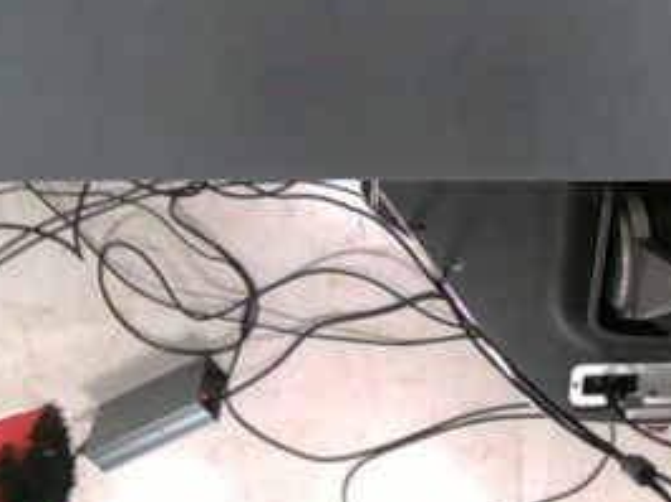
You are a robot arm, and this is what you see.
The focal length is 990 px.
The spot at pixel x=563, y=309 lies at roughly 0.94 m from the camera.
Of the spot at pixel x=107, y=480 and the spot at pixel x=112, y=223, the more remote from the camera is the spot at pixel x=107, y=480.
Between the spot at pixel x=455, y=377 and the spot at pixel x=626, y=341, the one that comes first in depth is the spot at pixel x=626, y=341.
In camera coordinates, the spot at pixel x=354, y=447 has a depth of 1.47 m.
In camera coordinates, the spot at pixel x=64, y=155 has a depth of 0.24 m.
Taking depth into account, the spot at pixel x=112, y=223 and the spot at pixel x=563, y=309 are 0.58 m apart.
